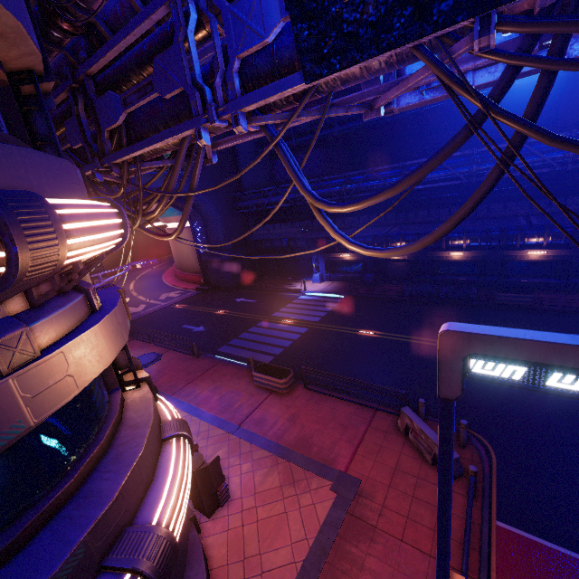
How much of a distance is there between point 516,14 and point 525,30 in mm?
647

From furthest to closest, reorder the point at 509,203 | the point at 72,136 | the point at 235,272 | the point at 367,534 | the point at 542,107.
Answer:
1. the point at 235,272
2. the point at 509,203
3. the point at 72,136
4. the point at 367,534
5. the point at 542,107

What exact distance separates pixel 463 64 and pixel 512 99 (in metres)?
43.3

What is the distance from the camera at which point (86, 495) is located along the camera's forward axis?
411cm

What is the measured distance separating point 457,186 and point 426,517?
22.4m

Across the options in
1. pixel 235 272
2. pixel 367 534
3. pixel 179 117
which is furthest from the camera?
pixel 235 272

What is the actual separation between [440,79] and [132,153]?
7.14 m

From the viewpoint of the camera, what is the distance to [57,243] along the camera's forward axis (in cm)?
290

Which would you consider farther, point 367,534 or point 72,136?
point 72,136

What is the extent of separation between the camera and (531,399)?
12.0 metres

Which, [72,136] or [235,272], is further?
[235,272]

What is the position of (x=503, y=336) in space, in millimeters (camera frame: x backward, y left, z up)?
(-3246, -2399, -533)

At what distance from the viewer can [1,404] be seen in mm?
2939

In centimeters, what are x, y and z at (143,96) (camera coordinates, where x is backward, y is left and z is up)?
(-686, 346, 458)

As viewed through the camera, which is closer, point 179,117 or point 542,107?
point 542,107

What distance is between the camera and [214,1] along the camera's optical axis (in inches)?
197

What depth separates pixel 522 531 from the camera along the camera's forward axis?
773 centimetres

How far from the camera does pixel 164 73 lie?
6.13 meters

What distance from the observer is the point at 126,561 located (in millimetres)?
3842

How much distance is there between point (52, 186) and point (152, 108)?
4817 mm

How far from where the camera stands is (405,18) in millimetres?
3539

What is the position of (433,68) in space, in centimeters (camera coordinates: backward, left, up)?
(-381, -190, 291)

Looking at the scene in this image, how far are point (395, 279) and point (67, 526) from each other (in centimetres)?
2827
